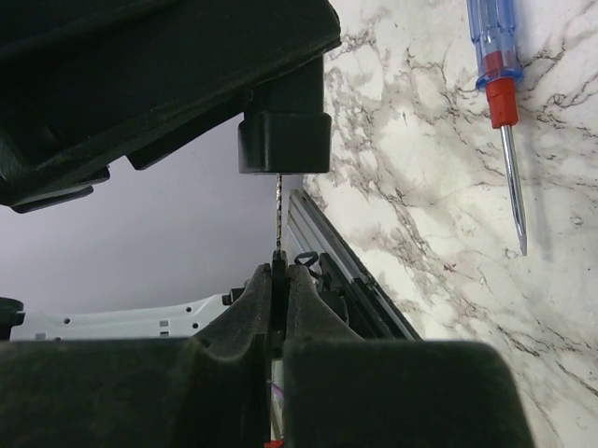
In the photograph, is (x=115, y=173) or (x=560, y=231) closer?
(x=560, y=231)

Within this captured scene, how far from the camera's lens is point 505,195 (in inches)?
8.70

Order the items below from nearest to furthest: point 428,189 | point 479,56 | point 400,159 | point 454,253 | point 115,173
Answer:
point 479,56, point 454,253, point 428,189, point 400,159, point 115,173

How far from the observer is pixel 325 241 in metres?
0.53

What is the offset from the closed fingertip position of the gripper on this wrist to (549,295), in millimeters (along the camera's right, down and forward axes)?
(140, 18, 47)

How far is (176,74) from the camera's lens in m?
0.08

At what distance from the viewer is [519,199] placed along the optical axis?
197mm

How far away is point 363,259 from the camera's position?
1.359 ft

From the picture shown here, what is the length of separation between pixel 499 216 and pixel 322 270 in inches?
12.03

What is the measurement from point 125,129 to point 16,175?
22 millimetres

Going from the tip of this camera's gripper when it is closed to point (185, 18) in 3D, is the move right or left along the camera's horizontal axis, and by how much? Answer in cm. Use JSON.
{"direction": "left", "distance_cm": 2.1}

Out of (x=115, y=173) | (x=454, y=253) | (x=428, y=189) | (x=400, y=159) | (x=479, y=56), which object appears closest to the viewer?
(x=479, y=56)

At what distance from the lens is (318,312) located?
0.09 metres

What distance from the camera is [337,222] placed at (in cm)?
48.0

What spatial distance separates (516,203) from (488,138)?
0.06 meters

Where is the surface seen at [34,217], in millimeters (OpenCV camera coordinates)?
(-417, -13, 563)

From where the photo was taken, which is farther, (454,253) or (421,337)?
(421,337)

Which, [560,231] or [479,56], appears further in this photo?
[479,56]

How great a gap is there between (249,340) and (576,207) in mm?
183

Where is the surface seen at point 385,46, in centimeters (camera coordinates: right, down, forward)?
(7.9, -17.0, 34.3)

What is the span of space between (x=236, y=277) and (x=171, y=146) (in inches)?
23.92

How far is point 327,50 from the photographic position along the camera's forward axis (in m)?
0.10

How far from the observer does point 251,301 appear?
0.10 meters

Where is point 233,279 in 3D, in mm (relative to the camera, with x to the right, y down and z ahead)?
(-137, 106, 733)

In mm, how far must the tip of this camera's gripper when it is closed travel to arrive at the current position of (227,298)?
273

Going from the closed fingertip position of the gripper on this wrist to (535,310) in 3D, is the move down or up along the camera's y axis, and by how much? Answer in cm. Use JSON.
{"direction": "down", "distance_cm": 2.8}

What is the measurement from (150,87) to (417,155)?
26.0 centimetres
